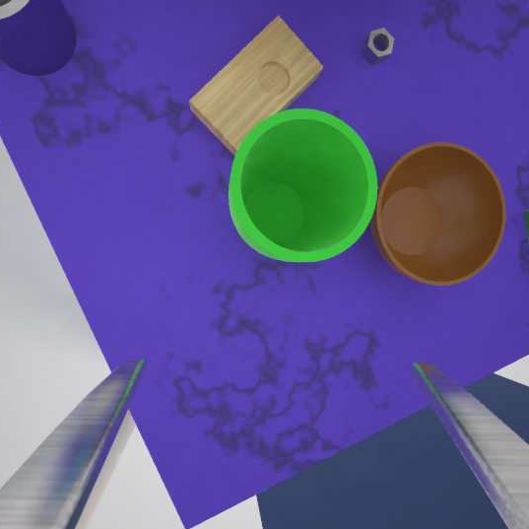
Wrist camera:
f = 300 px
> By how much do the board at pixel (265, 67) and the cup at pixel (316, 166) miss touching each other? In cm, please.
1.6 centimetres
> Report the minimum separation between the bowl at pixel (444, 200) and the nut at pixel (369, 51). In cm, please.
6.7 centimetres
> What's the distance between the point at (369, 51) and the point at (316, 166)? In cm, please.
9.6 centimetres
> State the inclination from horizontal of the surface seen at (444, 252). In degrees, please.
44 degrees
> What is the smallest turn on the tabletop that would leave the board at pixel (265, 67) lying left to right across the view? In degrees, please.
46 degrees
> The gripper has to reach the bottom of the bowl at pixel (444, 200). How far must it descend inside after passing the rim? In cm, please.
2.7 centimetres
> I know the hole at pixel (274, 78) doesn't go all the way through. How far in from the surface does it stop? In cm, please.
0.3 centimetres
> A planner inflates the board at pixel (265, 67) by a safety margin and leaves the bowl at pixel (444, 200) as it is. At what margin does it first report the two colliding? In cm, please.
7.0 centimetres
